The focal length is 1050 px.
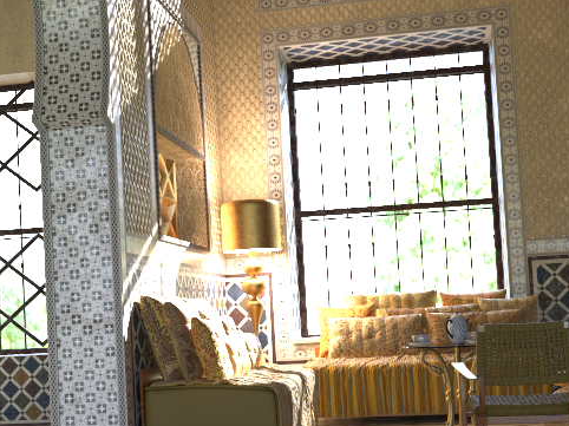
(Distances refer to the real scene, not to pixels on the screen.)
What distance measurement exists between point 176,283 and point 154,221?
41.1 inches

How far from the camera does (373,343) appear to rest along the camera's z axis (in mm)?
12877

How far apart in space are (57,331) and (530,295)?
6.72m

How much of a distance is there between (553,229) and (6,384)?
7.64 meters

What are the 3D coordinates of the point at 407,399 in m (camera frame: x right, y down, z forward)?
(1.44, 2.18, 12.24)

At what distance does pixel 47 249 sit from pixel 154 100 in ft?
7.49

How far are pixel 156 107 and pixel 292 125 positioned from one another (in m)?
4.47

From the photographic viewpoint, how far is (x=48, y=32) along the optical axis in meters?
9.35

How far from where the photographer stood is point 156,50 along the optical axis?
11.1 m

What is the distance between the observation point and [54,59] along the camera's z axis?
9.32 m

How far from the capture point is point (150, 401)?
9323 millimetres

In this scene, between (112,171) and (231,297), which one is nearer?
(112,171)

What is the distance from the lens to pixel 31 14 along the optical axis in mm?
14765

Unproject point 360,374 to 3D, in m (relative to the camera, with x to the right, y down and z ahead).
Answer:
(0.89, 1.91, 12.34)

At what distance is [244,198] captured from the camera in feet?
46.3

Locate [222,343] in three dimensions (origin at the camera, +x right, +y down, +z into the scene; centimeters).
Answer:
(-58, 123, 973)

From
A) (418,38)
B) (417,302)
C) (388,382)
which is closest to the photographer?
(388,382)

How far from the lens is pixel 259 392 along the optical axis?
30.2 feet

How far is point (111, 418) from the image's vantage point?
8.97 meters

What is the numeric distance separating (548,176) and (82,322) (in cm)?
696

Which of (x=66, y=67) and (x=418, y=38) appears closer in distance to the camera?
(x=66, y=67)

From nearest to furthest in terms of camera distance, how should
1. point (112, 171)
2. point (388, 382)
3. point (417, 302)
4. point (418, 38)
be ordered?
point (112, 171), point (388, 382), point (417, 302), point (418, 38)

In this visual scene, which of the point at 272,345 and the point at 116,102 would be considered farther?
the point at 272,345
